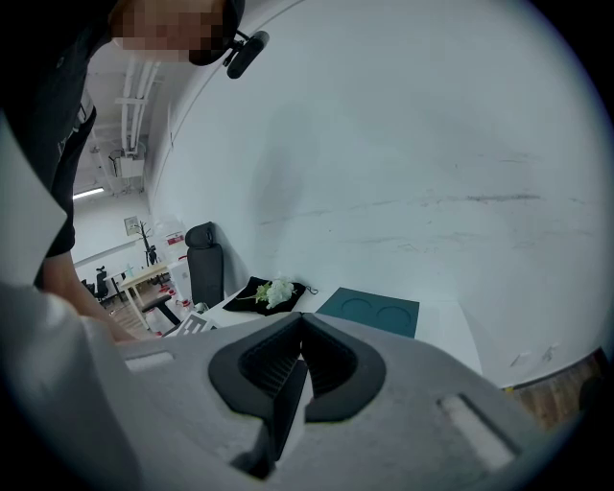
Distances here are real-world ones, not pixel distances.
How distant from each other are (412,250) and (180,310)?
1.841 meters

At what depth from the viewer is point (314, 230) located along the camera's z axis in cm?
51.4

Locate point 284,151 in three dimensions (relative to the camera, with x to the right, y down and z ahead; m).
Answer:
(-0.073, -0.332, 0.476)

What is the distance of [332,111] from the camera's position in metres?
0.350

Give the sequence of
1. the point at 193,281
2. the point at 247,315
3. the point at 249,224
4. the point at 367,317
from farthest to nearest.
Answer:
the point at 193,281, the point at 249,224, the point at 247,315, the point at 367,317

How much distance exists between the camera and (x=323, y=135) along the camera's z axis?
0.391 meters

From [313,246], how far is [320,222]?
0.329 feet

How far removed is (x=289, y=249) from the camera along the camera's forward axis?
0.599 metres

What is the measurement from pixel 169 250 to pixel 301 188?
155.0cm

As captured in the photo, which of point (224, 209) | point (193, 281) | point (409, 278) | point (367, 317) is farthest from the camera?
point (193, 281)

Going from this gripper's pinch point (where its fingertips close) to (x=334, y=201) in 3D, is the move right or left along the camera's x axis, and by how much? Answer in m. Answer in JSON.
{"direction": "right", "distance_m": 0.101}

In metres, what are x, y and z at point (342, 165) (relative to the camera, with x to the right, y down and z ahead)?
(0.115, -0.232, 0.396)

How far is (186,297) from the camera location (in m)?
1.242

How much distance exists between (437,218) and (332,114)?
0.426 meters

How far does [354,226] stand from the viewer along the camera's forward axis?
436 mm

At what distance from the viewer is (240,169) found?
614mm

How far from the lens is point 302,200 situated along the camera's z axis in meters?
0.501

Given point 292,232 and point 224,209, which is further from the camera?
point 224,209

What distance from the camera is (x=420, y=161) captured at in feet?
0.945

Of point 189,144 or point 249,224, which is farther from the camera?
point 189,144

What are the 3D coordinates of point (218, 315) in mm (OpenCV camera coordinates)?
(-358, 299, 517)

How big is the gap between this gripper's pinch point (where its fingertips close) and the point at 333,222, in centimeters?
39.4

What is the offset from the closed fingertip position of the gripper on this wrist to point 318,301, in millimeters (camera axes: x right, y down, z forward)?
(58, 168, 418)

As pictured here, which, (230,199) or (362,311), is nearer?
(362,311)

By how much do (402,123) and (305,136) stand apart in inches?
11.64

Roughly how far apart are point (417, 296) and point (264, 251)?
648mm

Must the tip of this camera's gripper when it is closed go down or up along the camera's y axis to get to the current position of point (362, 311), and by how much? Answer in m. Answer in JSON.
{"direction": "down", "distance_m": 0.121}
